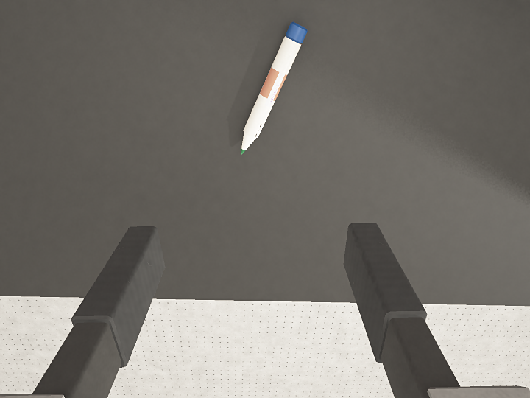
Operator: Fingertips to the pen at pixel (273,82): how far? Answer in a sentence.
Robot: The straight-line distance between the gripper tips and the pen at pixel (273,82) is 121 millimeters.
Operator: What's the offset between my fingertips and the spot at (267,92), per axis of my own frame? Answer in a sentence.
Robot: Expressed in the hand's own frame, the displacement to the spot at (267,92) is 6 millimeters to the right, 28 millimeters up and 116 millimeters forward.
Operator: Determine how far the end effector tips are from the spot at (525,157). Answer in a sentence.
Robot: Distance from the claw tips to the spot at (525,157) is estimated at 232 millimeters.
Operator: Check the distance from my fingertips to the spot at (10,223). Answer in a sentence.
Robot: The straight-line distance between the gripper tips and the spot at (10,223) is 241 millimeters.
